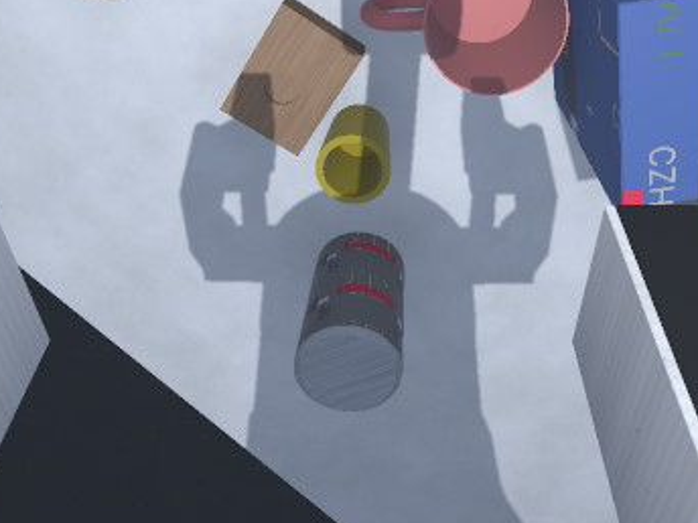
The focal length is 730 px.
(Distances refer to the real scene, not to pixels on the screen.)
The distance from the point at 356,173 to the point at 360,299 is 8 cm.
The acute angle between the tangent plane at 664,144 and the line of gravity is 90°.
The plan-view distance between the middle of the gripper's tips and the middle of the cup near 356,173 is 13 cm.
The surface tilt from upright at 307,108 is 89°.
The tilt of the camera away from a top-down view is 32°.
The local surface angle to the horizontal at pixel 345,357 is 0°.
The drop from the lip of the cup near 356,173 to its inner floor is 6 cm.
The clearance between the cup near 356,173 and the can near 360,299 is 5 cm.
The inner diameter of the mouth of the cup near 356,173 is 4 cm.
